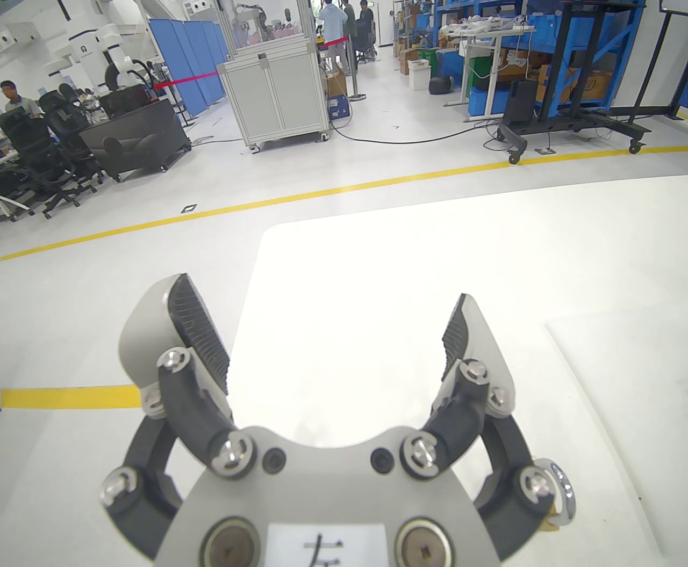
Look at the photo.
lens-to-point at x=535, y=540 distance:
0.16 m
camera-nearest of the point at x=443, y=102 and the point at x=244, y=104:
the point at x=244, y=104
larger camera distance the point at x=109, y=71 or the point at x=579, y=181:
the point at x=109, y=71
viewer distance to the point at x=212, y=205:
2.22 m
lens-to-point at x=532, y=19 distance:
1.89 m
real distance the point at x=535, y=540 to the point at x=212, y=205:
2.55 m
